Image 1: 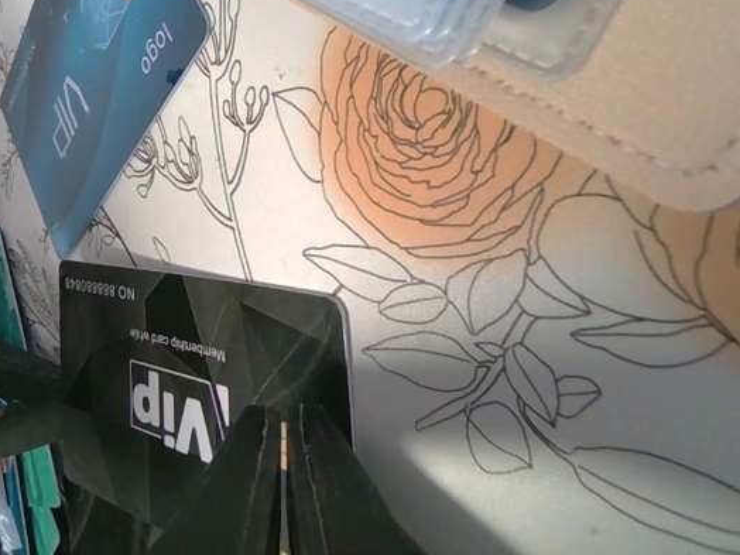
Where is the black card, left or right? left
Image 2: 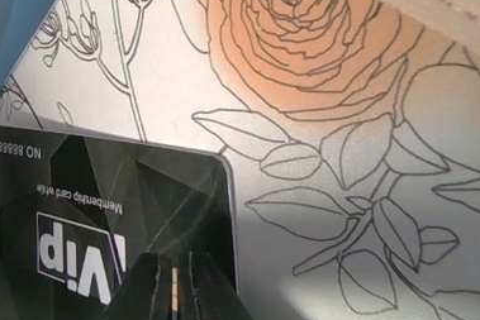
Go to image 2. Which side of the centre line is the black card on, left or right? left
